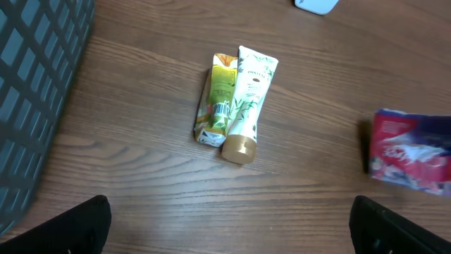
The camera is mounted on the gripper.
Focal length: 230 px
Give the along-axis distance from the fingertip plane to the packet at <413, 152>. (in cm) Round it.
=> 23 centimeters
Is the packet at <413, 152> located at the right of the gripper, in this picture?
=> yes
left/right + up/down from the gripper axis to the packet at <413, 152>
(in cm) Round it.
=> 29 centimeters to the right, 12 centimeters down
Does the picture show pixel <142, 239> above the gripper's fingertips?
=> no
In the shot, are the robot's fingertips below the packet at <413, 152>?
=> yes
